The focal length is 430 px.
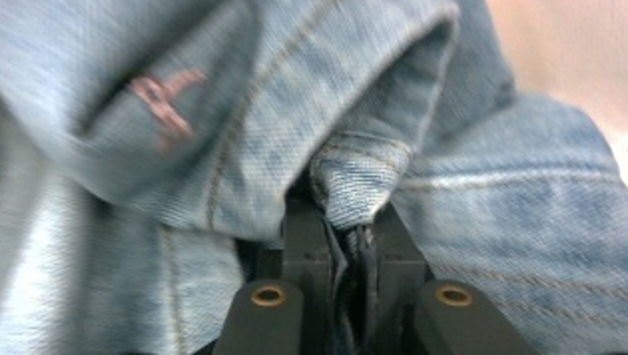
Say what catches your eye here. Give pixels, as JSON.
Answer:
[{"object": "denim", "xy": [26, 206]}]

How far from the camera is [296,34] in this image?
0.095 meters

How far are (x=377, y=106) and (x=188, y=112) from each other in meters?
0.045

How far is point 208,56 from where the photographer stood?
0.301ft

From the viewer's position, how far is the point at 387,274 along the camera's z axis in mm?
78

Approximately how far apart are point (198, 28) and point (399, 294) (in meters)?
0.067

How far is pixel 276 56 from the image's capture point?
0.095m

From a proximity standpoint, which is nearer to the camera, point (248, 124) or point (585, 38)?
point (248, 124)

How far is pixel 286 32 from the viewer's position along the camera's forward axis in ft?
0.310

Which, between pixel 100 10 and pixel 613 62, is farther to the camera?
pixel 613 62

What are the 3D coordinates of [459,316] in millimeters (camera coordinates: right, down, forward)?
(22, 22, 67)

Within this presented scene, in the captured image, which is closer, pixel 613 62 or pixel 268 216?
pixel 268 216

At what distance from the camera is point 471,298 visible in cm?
7.1

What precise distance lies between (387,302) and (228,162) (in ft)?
0.156

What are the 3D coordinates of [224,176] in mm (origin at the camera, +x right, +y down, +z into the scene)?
(-21, 0, 100)

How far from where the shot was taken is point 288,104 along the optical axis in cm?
9.6

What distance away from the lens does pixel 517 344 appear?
0.197ft
